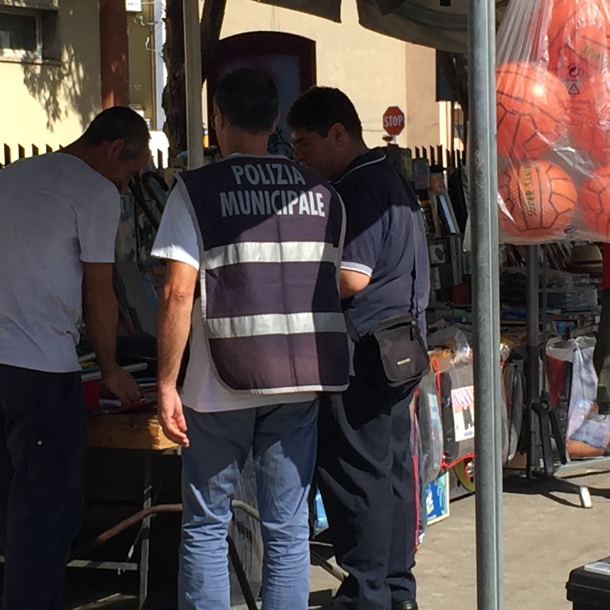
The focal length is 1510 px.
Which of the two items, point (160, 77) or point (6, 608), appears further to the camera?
point (160, 77)

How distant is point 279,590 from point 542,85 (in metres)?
1.82

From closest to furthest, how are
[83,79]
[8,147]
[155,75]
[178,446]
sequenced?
[178,446] < [8,147] < [83,79] < [155,75]

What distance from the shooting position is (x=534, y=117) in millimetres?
4897

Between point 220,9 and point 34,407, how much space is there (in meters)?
7.97

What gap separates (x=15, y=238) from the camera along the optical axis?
16.5ft

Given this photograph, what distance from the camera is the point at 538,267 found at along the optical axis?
8.05 m

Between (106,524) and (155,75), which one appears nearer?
(106,524)

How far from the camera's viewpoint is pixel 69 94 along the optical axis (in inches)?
544

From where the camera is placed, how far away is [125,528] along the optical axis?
5414 mm

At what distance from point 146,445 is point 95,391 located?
0.44m

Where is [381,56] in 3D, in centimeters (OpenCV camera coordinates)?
(155, -500, 3023)

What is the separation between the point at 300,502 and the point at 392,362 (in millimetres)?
844

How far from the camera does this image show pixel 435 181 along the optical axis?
30.1ft

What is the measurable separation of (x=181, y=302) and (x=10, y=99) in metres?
9.03

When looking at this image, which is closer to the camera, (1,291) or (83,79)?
(1,291)

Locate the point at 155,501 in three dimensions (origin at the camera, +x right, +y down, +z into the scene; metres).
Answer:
(-0.62, 0.82, 6.31)

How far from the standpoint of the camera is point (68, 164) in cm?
508

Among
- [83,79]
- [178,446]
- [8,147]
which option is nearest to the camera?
[178,446]

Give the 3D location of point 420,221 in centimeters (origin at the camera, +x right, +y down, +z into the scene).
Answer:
(45, -32, 587)

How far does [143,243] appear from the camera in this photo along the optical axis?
668cm

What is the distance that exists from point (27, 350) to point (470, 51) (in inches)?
78.7

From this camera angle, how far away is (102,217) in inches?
200
